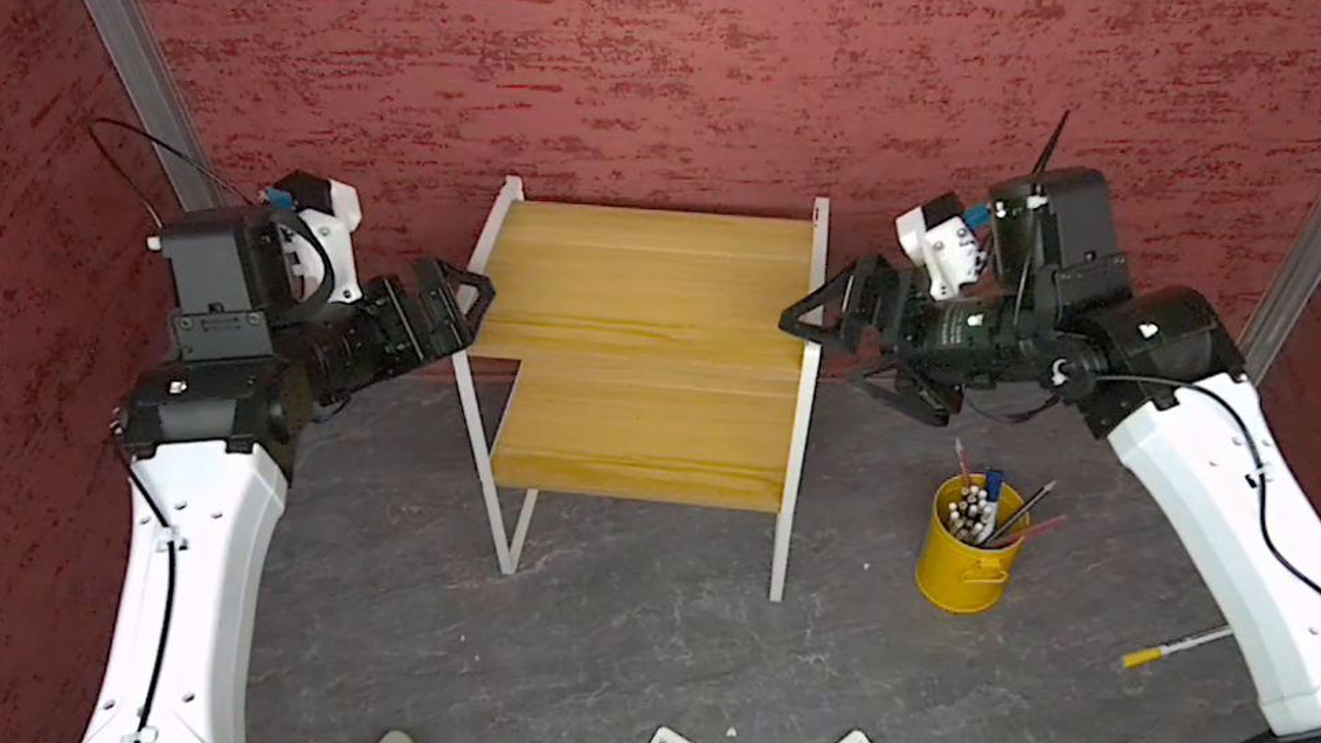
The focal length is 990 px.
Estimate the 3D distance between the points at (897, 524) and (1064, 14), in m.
0.530
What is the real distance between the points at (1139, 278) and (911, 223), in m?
0.566
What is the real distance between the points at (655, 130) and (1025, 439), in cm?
56.3
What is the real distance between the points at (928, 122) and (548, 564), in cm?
60.1
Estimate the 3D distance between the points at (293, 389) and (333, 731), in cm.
49.6
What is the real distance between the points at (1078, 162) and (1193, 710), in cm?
56.8
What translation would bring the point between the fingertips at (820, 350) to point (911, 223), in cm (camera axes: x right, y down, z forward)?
6.2, -8.8, -3.0
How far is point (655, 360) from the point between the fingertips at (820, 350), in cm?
13.9
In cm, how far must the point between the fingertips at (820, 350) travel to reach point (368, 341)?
32.1
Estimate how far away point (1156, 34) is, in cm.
92.4
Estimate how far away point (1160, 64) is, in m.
0.946
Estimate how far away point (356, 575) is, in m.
1.059
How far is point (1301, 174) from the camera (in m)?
1.045
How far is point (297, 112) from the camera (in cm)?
98.7
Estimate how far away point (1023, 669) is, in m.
0.989
